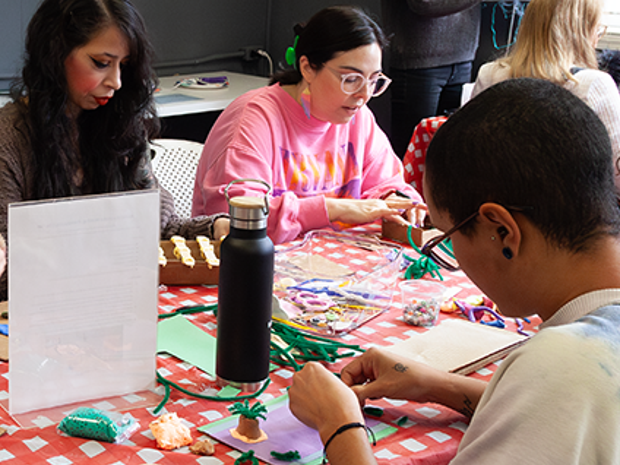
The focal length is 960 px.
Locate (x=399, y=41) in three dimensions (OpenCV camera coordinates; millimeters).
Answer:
(393, -858, 4442)

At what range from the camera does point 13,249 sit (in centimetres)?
113

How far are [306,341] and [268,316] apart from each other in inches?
9.4

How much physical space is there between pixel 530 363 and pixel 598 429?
0.26ft

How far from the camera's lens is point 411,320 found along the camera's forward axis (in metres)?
1.66

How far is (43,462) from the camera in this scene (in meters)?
1.09

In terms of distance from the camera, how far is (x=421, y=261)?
1.93 metres

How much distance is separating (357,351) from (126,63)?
1.01 meters

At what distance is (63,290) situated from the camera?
3.91 ft

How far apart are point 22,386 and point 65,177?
1023 mm

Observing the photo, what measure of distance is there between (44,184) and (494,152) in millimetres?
1346

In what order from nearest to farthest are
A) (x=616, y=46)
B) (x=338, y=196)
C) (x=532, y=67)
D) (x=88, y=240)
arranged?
(x=88, y=240) → (x=338, y=196) → (x=532, y=67) → (x=616, y=46)

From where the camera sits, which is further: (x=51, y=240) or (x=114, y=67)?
(x=114, y=67)

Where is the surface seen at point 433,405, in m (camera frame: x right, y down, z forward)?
(0.16, 0.23, 1.34)

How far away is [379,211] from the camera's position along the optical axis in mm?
2237

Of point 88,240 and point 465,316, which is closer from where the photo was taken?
point 88,240

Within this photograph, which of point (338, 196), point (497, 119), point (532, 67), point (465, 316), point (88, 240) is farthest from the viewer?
point (532, 67)

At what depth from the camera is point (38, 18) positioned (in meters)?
2.10

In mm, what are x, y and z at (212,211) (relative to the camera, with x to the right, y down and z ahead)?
(-252, -55, 2491)

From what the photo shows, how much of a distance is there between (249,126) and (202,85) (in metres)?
2.08

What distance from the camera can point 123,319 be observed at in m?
1.26

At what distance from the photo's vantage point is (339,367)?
1.44 metres
